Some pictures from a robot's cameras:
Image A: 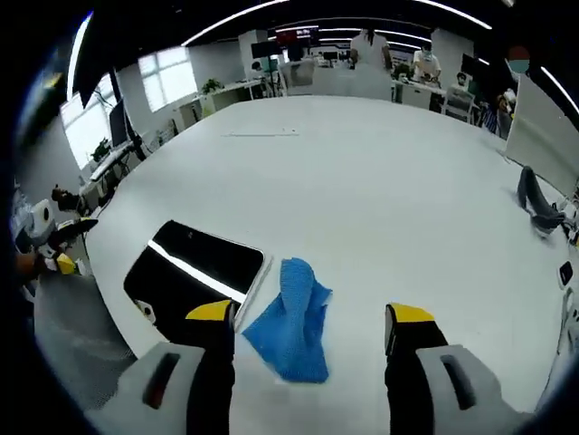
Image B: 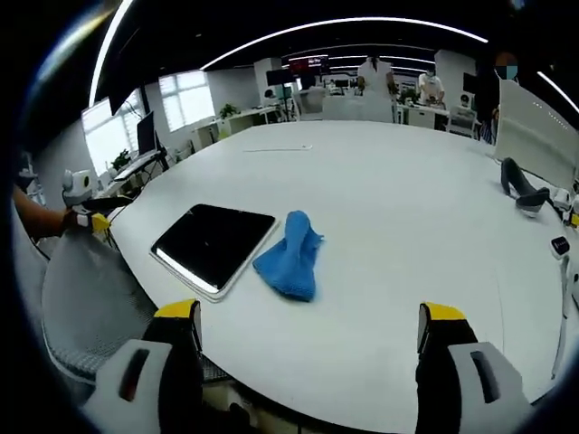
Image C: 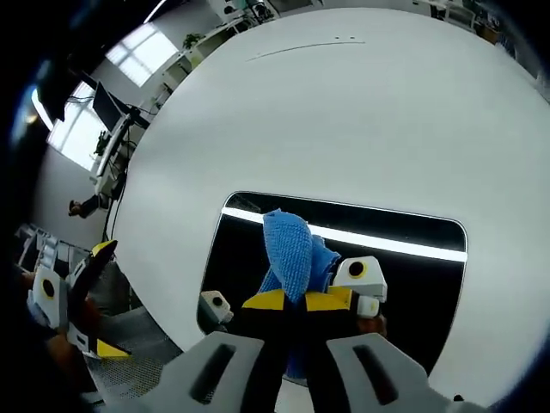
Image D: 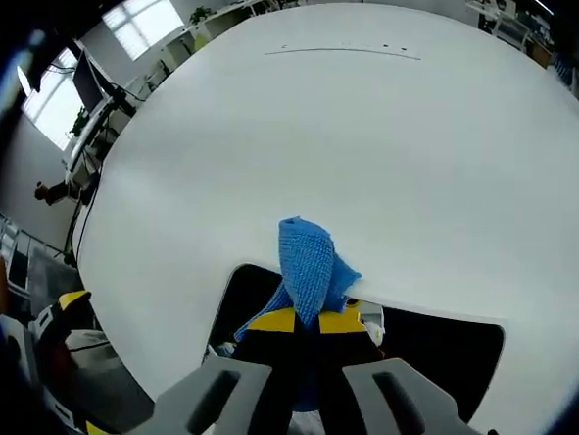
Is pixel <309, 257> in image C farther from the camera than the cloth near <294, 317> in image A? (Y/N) N.
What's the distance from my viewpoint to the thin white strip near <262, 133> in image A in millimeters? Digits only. 524
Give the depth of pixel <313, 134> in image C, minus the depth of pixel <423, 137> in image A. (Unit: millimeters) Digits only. -262
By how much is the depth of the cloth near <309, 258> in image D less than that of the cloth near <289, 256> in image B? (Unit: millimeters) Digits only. 113
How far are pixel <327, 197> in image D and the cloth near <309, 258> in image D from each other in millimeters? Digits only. 81
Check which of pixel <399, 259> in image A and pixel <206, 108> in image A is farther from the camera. pixel <206, 108> in image A
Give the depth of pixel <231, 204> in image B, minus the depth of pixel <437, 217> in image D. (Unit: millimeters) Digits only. 235
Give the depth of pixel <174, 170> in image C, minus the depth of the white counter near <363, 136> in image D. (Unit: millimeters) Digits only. 87
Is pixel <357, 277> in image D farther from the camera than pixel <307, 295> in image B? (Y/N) N.
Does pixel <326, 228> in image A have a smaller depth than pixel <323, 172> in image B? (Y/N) Y.
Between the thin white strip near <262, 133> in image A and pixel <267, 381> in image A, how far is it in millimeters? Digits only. 576
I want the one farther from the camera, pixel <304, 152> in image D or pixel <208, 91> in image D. pixel <208, 91> in image D
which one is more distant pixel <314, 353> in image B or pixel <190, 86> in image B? pixel <190, 86> in image B
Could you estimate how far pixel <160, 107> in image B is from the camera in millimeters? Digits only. 2946
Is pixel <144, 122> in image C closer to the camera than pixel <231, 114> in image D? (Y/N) N.
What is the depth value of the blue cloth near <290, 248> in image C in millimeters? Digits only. 93
